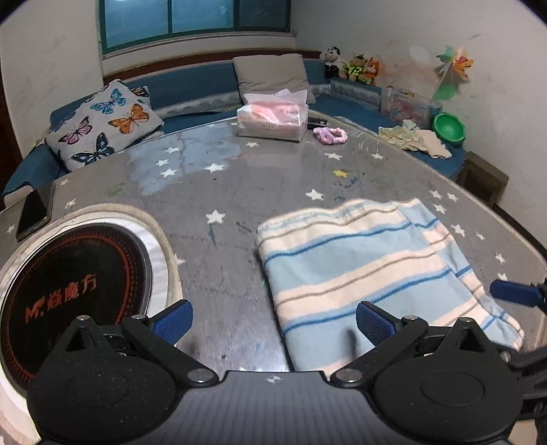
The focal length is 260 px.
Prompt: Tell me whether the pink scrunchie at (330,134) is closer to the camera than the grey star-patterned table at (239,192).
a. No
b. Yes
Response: a

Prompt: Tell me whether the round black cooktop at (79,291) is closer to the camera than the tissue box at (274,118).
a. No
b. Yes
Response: b

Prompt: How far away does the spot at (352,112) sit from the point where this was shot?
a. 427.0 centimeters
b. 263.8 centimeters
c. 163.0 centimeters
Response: c

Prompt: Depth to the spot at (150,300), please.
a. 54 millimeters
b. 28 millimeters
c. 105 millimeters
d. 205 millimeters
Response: d

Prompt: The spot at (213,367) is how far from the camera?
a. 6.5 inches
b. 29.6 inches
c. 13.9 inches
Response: a

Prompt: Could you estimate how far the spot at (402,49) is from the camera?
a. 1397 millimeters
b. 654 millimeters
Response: a

